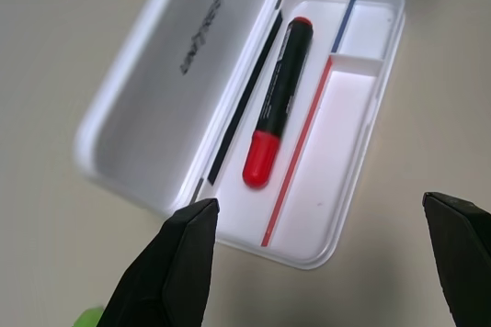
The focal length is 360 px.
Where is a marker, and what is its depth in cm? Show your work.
Location: (277, 107)
Edge pixels: (265, 98), (291, 106)
Size in pixels = sqrt((291 - 265)**2 + (106 - 98)**2) = 27 px
True size ~ 1.8 cm
Depth = focal length * true size / size in pixels = 360 * 1.8 / 27 = 24.0 cm
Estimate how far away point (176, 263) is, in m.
0.09
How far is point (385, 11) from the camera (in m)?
0.26
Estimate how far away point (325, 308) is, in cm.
19.6
